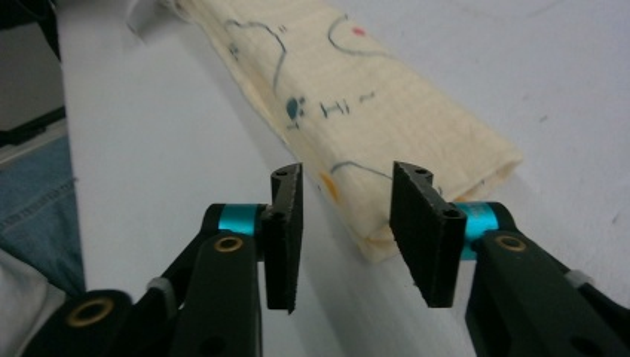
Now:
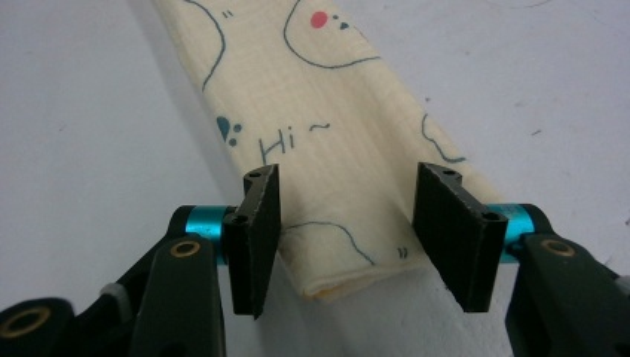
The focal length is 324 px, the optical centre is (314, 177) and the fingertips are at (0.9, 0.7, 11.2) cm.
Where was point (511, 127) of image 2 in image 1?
[521, 117]
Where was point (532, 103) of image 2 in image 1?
[538, 95]
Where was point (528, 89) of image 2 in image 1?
[533, 84]
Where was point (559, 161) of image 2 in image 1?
[566, 141]
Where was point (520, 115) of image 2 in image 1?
[528, 106]
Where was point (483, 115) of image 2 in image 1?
[495, 109]
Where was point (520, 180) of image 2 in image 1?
[532, 161]
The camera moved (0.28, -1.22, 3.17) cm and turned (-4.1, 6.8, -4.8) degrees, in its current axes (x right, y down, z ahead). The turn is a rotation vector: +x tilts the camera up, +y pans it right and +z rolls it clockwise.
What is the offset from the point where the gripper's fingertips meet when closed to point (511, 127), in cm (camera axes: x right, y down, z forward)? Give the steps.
In image 1: (521, 117)
Lens distortion: small
Without the rotation = (521, 117) rotated by (4.1, -6.8, 4.8) degrees = (478, 113)
Parallax in x = 478 - 511 = -33 px
Pixels from centre = 478 - 314 = 164 px
Depth = (focal length * move right - pixels from centre * move ahead) / parallax = (324 * 0.28 - 164 * 3.17) / (-33) = (90.72 - 519.88) / (-33) = -429.16 / (-33) = 13.0 cm
Right of the camera = (x - centre x) * depth / focal length = (511 - 314) * 13.0 / 324 = 7.9 cm
Down from the camera = (y - centre y) * depth / focal length = (127 - 177) * 13.0 / 324 = -2.0 cm
Offset = (right, down, depth) - fingertips = (7.9, -2.0, 13.0) - (0.9, 0.7, 11.2) = (7.0, -2.7, 1.8) cm
If I closed now, would that point be between the fingertips? no
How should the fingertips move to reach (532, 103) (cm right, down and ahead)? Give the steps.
In image 1: (538, 95)
Lens distortion: small
Without the rotation = (538, 95) rotated by (4.1, -6.8, 4.8) degrees = (495, 93)
Parallax in x = 495 - 532 = -37 px
Pixels from centre = 495 - 314 = 181 px
Depth = (focal length * move right - pixels from centre * move ahead) / parallax = (324 * 0.28 - 181 * 3.17) / (-37) = (90.72 - 573.77) / (-37) = -483.05 / (-37) = 13.1 cm
Right of the camera = (x - centre x) * depth / focal length = (532 - 314) * 13.1 / 324 = 8.8 cm
Down from the camera = (y - centre y) * depth / focal length = (103 - 177) * 13.1 / 324 = -3.0 cm
Offset = (right, down, depth) - fingertips = (8.8, -3.0, 13.1) - (0.9, 0.7, 11.2) = (7.9, -3.7, 1.9) cm
If I closed now, would that point be between the fingertips? no
